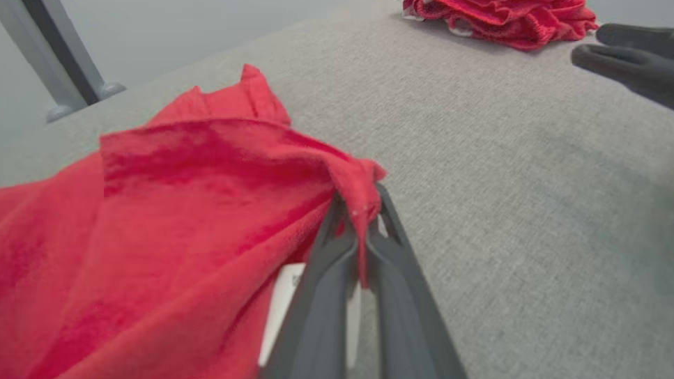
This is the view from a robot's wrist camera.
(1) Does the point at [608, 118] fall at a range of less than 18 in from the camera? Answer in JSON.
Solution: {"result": true}
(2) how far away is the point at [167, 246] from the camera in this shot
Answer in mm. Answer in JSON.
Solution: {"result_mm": 151}
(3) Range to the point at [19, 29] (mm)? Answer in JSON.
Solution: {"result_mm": 447}
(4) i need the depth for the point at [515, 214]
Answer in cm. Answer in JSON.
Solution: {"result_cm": 17.9}
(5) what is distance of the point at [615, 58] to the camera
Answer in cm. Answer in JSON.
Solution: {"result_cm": 12.9}
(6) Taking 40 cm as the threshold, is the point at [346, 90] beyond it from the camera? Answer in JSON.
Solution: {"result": false}
